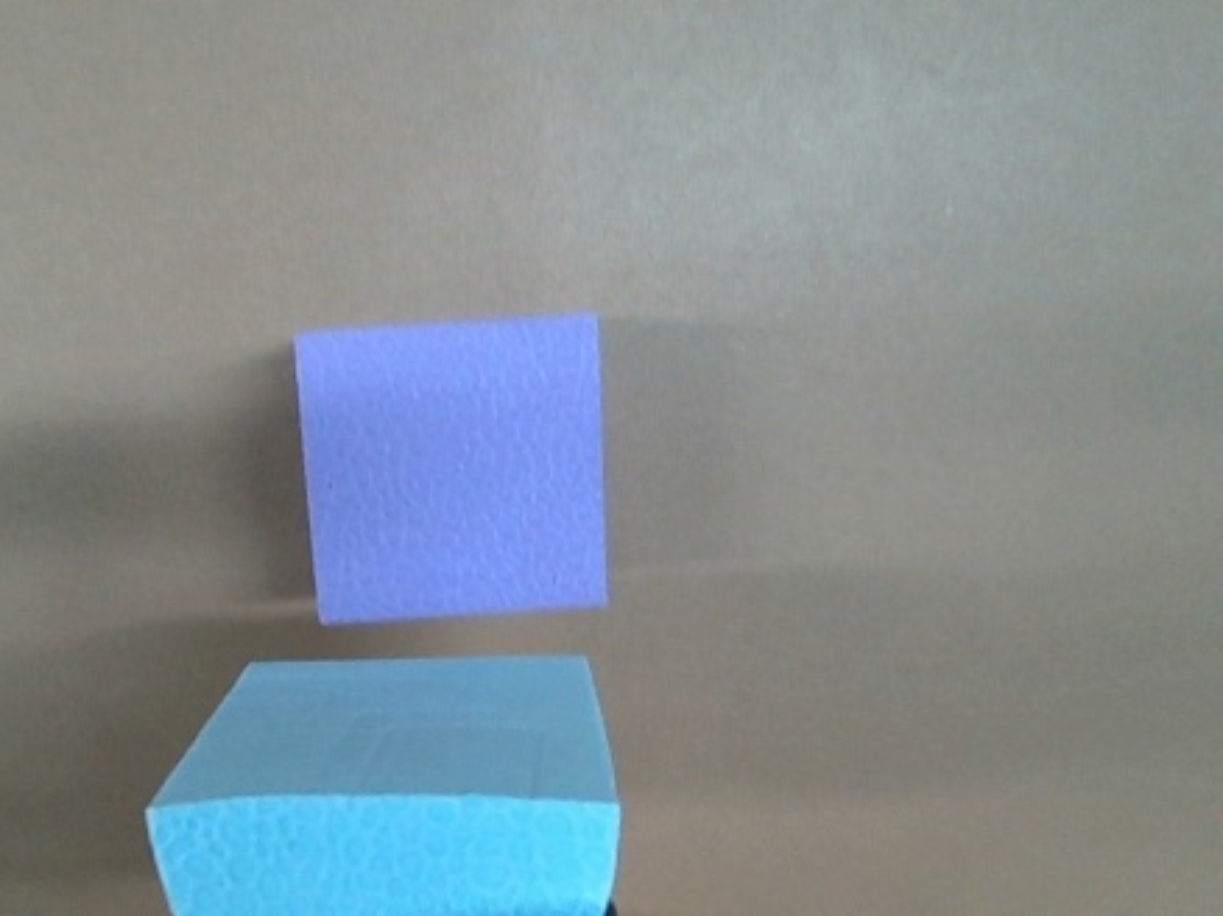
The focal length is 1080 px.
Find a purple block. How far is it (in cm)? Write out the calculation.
Location: (450, 434)
Opposite edges: (307, 479), (602, 458)
Size in the image = √((602 − 307)² + (479 − 458)²) = 296 px
Actual size ≈ 5.8 cm
Distance = focal length × actual size / size in the image = 1080 × 5.8 / 296 = 21.2 cm
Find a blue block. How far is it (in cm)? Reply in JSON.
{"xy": [383, 833], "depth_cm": 13.1}
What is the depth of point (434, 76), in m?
0.249
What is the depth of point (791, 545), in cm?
28.1
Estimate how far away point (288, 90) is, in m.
0.249
